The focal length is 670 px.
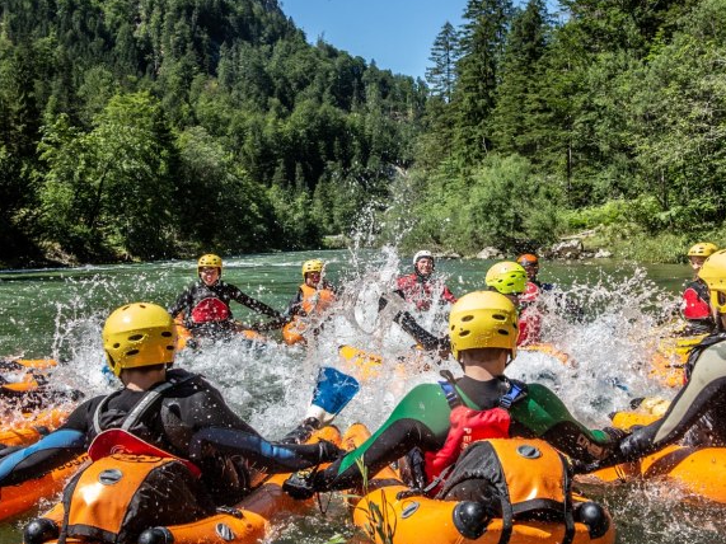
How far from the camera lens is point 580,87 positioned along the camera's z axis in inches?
1855

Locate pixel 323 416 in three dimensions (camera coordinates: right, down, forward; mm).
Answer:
(-325, 1199, 5603)

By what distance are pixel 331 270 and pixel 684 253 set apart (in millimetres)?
14964

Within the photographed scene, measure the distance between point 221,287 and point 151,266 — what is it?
2780cm

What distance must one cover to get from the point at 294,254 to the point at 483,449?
48.2 m

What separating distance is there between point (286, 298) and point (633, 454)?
16.6 metres

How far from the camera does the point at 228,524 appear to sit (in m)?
3.76

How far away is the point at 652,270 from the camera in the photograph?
24744 mm

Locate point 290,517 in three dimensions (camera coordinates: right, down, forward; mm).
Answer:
(-485, 1653, 4537)

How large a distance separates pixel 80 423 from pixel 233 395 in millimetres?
5291

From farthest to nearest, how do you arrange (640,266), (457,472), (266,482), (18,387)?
1. (640,266)
2. (18,387)
3. (266,482)
4. (457,472)

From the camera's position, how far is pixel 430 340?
311 inches

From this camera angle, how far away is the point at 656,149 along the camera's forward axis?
26.7 meters

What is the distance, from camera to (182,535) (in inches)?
134

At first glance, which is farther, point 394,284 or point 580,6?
point 580,6

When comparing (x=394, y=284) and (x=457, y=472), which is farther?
(x=394, y=284)

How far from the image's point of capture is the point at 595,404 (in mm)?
7335

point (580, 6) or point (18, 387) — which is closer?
point (18, 387)

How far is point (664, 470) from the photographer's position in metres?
4.73

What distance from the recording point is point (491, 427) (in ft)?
10.8

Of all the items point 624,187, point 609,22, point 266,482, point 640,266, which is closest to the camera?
point 266,482

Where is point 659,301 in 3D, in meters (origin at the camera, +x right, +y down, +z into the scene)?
(6.66, 0.67, 14.84)

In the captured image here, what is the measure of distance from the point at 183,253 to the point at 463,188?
21851 millimetres
